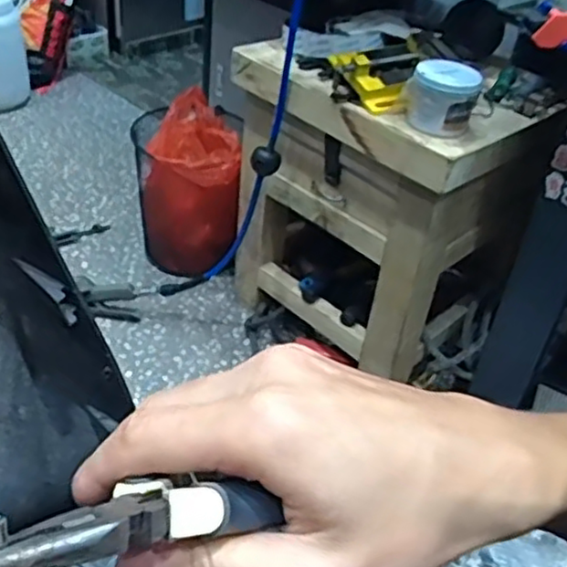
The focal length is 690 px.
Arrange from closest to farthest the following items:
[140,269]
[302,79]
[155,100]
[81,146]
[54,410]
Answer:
1. [54,410]
2. [302,79]
3. [140,269]
4. [81,146]
5. [155,100]

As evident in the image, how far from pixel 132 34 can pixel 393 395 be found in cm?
226.5

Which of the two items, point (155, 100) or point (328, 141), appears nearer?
point (328, 141)

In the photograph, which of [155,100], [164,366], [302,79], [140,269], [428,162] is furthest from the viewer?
[155,100]

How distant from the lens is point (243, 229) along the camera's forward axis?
1456 mm

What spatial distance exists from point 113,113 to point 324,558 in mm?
2066

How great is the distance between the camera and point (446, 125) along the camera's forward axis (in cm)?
107.3

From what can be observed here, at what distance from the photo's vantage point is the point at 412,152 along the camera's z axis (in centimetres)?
104.6

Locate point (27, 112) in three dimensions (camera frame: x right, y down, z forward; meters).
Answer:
(-0.759, -0.507, 2.044)

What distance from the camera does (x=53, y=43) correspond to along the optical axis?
2.09 m

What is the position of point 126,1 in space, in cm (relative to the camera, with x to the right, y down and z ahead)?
(-49.7, -89.3, 217.4)

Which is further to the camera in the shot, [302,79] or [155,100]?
[155,100]

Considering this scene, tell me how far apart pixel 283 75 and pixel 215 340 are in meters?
0.61

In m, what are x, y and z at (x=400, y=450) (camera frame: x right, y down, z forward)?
(0.038, 0.054, 0.223)

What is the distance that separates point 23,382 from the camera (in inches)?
13.20

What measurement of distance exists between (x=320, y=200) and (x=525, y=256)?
0.38 meters

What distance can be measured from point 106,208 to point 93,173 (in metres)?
0.17

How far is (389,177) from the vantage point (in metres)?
1.13

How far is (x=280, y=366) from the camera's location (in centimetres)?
23.2

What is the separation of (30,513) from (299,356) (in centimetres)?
18.0

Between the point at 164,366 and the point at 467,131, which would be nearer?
the point at 467,131

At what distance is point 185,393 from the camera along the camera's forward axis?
9.69 inches

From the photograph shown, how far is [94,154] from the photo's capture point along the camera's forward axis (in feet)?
6.38
